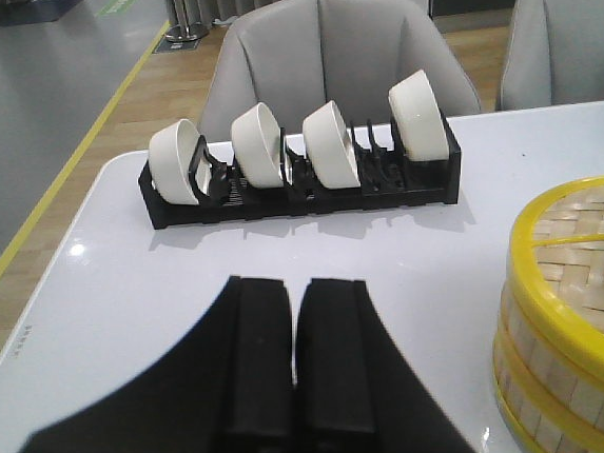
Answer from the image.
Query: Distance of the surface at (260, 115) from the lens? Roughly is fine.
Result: about 652 millimetres
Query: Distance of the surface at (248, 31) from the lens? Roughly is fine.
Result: about 898 millimetres
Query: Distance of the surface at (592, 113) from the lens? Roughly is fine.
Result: about 799 millimetres
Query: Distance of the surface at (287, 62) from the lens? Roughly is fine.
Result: about 924 millimetres
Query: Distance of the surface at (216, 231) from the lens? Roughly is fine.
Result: about 669 millimetres
